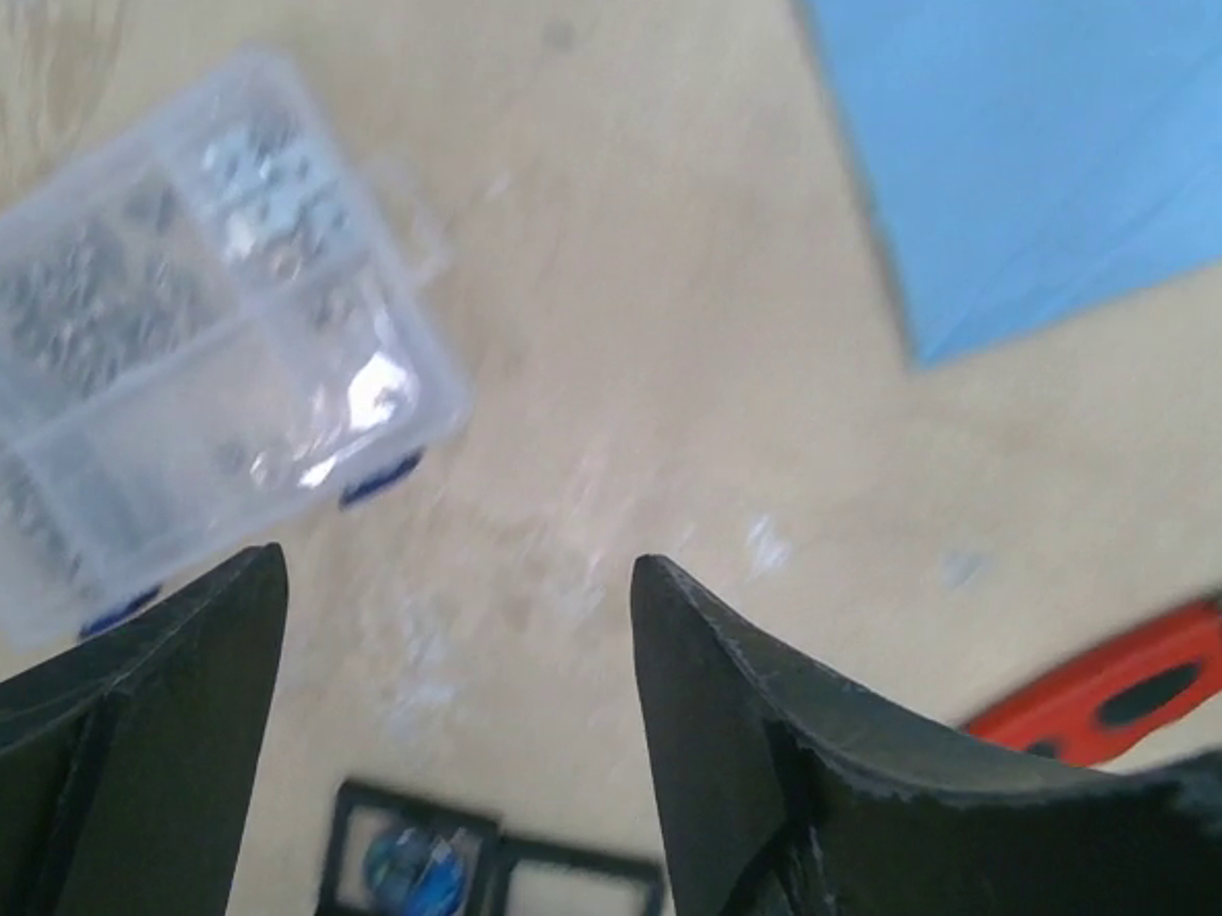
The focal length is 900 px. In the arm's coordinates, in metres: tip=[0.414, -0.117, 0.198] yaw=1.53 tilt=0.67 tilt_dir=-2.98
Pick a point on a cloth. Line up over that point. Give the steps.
Cloth: pixel (1094, 77)
Where the gripper would land: (556, 401)
Gap right in the picture ~ 0.168 m
Gap up in the picture ~ 0.109 m
Picture right, in the arm's axes = (cos(yaw), sin(yaw)) = (cos(1.53), sin(1.53)) = (0.041, 0.999)
Picture up, in the arm's axes = (-sin(yaw), cos(yaw)) = (-0.999, 0.041)
Move = gap right * picture right + gap up * picture up = 0.168 * (0.041, 0.999) + 0.109 * (-0.999, 0.041) = (-0.102, 0.172) m
Target = tip + move = (0.414, -0.117) + (-0.102, 0.172) = (0.312, 0.055) m
Length of the move = sqrt((-0.102)**2 + 0.172**2) = 0.200 m
Already lined up (within 0.02 m)? 0.200 >= 0.02, so no
